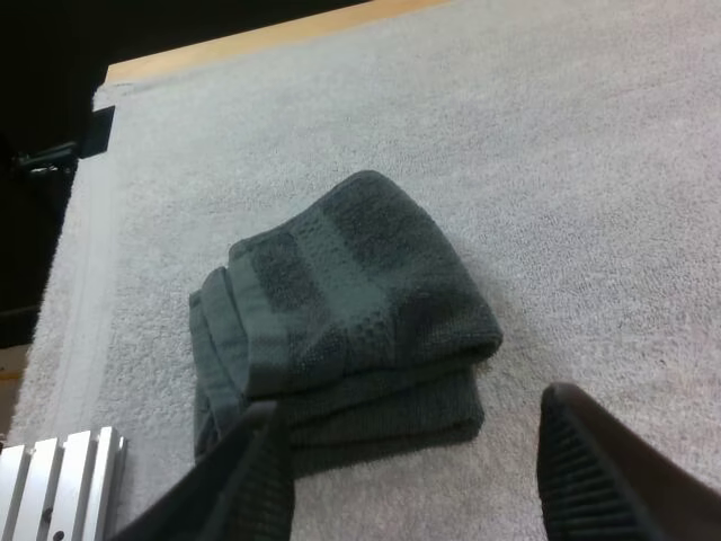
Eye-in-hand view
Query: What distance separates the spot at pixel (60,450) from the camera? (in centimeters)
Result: 38.3cm from the camera.
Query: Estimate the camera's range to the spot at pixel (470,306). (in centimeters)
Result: Maybe 33.4cm.
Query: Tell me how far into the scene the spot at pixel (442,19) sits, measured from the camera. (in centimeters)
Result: That's 60.9cm.
